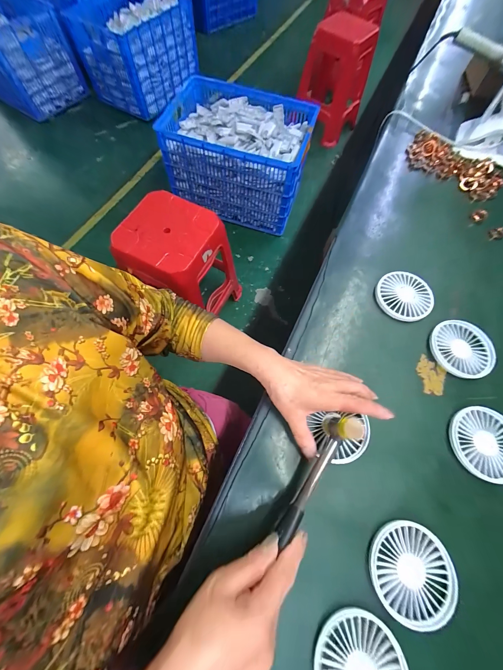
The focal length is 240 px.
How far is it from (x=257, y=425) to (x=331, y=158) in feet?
6.22

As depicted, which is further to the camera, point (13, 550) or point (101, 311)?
point (101, 311)

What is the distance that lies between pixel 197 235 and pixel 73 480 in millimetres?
696

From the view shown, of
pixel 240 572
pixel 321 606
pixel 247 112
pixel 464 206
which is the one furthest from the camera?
pixel 247 112

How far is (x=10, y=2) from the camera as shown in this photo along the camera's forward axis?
107.7 centimetres

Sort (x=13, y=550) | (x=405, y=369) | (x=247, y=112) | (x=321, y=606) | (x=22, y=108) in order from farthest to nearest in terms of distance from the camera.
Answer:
(x=22, y=108) → (x=247, y=112) → (x=405, y=369) → (x=321, y=606) → (x=13, y=550)

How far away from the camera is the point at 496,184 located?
1.652ft

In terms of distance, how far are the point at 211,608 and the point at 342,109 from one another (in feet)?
7.17

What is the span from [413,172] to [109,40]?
1.41m

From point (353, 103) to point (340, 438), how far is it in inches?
83.25

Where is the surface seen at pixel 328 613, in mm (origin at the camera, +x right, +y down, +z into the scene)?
(81, 291, 254)

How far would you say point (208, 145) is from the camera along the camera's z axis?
38.06 inches

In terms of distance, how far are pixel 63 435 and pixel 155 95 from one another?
1790 millimetres

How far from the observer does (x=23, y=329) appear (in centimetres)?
16.6

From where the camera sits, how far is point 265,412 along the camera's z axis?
32.9cm

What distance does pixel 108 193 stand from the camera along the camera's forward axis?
1.52 m

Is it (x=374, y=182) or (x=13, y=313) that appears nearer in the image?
(x=13, y=313)

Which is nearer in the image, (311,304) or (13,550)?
(13,550)

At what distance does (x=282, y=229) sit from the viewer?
1.30 meters

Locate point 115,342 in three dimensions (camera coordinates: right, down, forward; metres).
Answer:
(-0.122, 0.007, 0.218)

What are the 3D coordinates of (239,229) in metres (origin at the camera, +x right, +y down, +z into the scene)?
(-0.067, -0.572, 1.312)

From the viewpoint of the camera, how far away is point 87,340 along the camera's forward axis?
0.20 metres

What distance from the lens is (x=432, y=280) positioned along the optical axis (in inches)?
16.65
